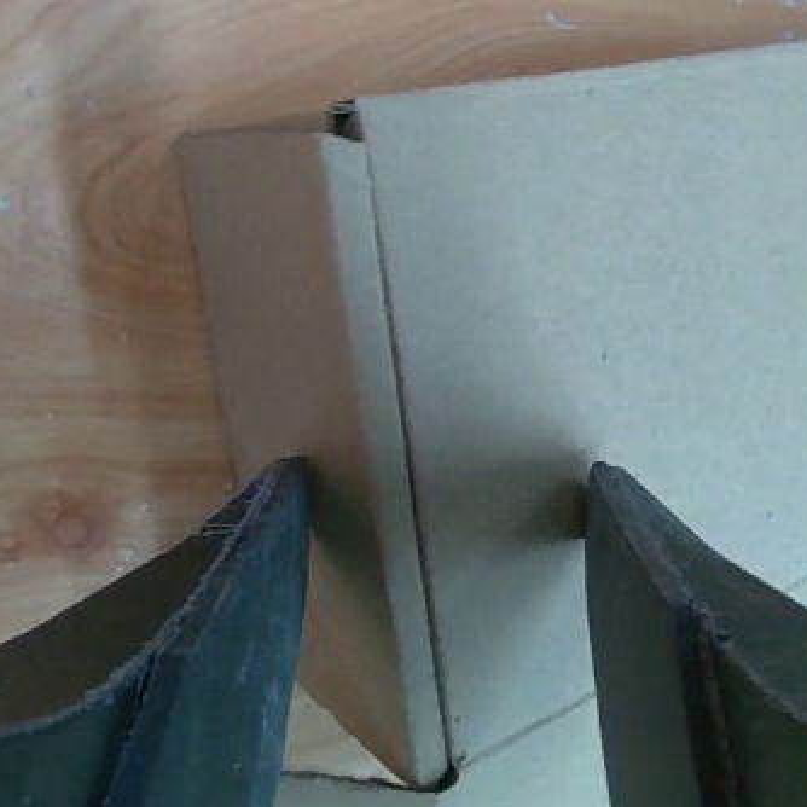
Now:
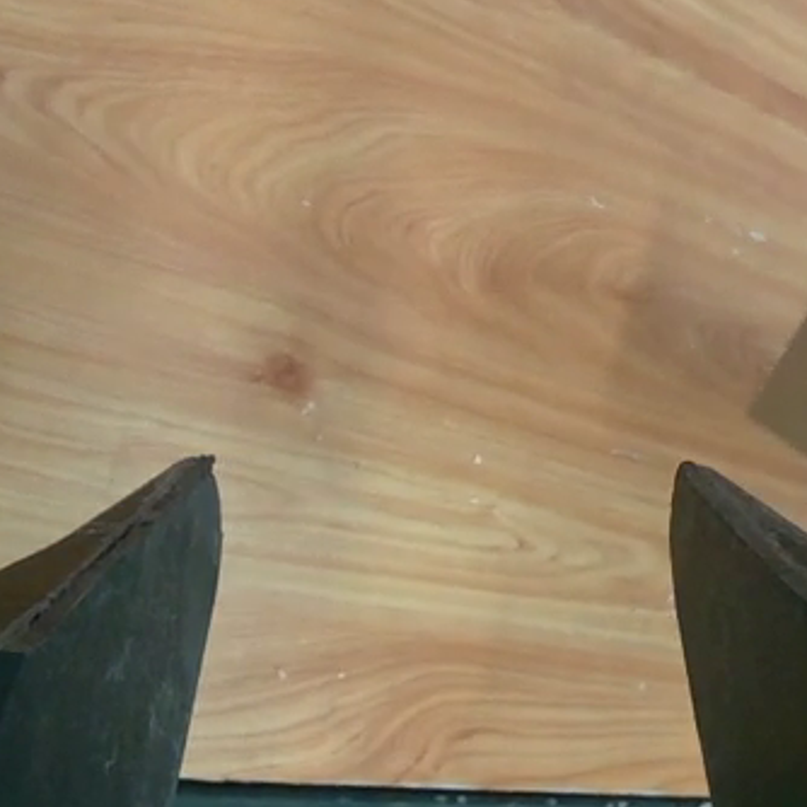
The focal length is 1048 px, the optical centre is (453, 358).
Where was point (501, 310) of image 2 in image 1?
hidden
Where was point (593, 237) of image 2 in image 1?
hidden
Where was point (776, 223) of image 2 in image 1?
out of view
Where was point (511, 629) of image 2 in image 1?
hidden
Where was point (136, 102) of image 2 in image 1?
out of view
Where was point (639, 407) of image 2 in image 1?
hidden
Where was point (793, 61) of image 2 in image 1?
out of view
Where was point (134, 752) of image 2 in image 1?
on the gripper
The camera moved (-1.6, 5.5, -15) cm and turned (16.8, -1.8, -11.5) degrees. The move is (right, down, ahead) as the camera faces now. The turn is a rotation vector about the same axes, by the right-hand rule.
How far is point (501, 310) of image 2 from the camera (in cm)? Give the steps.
In image 1: hidden, so can't triangulate
Depth ≈ 33.8 cm
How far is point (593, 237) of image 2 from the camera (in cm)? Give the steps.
In image 1: hidden, so can't triangulate
Depth ≈ 35.7 cm
